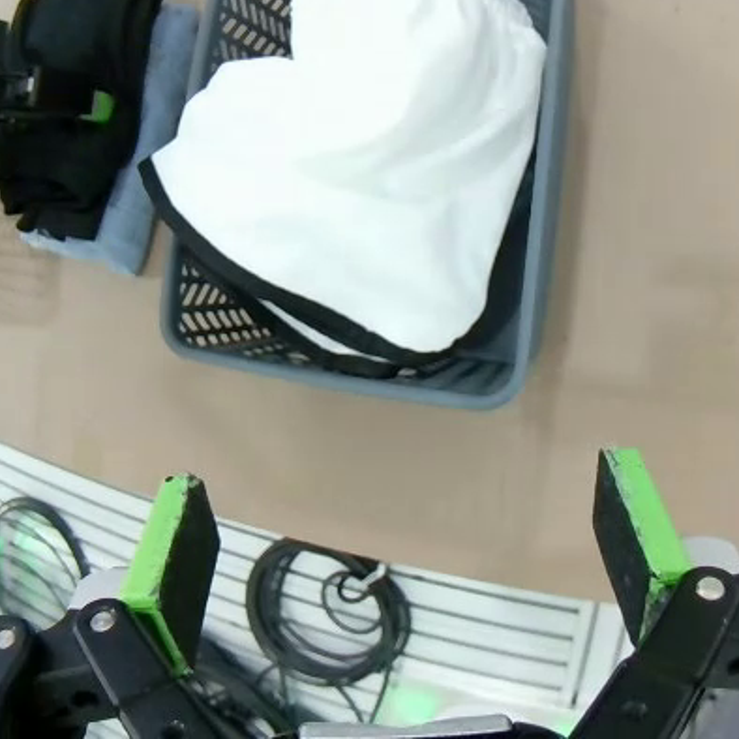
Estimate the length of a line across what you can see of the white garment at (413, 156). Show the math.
Real size ≈ 16.5 cm
Endpoints: (264, 58), (507, 218)
Size in pixels = √((507 - 264)² + (218 - 58)²) = 291 px
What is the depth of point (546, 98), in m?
0.328
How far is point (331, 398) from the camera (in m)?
0.498
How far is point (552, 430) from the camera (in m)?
0.452
